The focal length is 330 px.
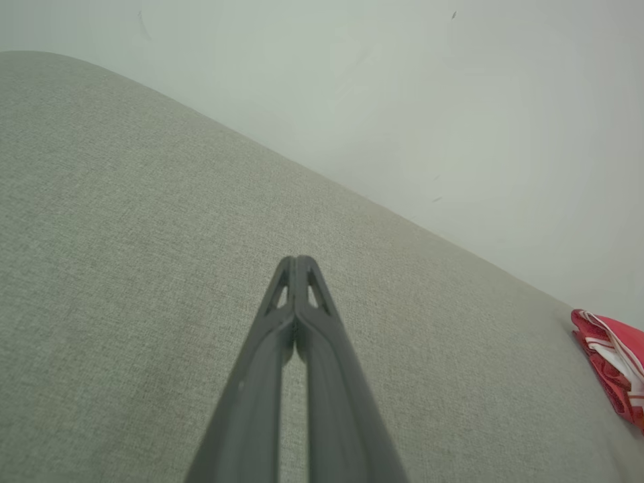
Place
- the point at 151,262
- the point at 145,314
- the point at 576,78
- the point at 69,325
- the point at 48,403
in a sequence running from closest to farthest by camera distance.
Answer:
the point at 48,403 → the point at 69,325 → the point at 145,314 → the point at 151,262 → the point at 576,78

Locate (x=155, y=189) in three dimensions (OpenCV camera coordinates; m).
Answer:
(-0.129, -0.040, 0.240)

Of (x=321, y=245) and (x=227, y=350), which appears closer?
(x=227, y=350)

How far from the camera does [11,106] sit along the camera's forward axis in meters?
0.232

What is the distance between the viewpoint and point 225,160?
32.1 cm

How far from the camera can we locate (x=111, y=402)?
14.6cm

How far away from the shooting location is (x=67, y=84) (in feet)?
0.954

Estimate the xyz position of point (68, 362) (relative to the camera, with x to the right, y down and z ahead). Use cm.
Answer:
(-12.2, 5.9, 14.6)

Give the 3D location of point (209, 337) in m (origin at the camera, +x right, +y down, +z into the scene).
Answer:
(-0.065, 0.056, 0.186)

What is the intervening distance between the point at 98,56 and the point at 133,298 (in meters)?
0.505

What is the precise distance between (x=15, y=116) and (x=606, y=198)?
2.850ft

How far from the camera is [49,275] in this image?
0.536 ft

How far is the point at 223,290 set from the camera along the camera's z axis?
0.691 feet

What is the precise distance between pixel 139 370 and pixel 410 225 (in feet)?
1.220

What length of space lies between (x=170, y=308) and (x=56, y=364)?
60 mm

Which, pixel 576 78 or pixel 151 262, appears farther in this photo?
pixel 576 78

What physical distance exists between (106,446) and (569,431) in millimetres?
369

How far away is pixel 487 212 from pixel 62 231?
669 millimetres

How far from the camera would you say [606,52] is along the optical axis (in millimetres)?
483

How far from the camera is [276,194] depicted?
1.047 ft

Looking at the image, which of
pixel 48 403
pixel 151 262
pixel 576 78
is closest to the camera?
pixel 48 403

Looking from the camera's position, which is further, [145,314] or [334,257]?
[334,257]

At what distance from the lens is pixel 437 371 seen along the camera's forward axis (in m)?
0.264
